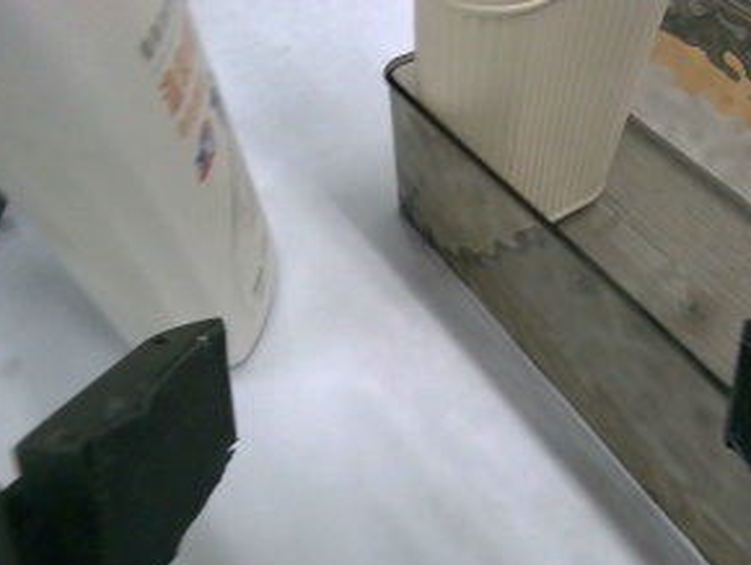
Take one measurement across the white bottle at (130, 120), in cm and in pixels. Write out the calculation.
True size: about 6.7 cm
Edge pixels: (24, 212), (203, 58)
Apparent size = sqrt((203 - 24)^2 + (212 - 58)^2) = 236 px
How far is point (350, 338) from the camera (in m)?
0.239
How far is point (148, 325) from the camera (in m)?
0.191
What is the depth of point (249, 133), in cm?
30.8
